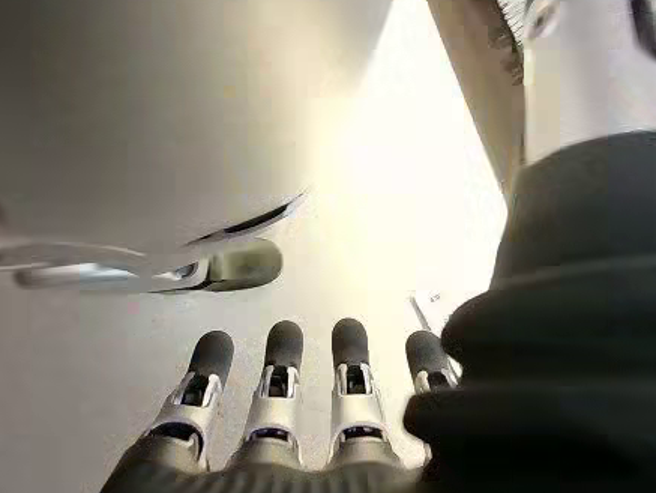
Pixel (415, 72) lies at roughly 635 millimeters from the camera.
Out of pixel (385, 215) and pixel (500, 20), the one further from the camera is pixel (385, 215).
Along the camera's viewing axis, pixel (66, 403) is 487 millimeters out.
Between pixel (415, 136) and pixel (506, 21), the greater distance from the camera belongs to pixel (415, 136).
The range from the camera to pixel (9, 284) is 475 millimeters.
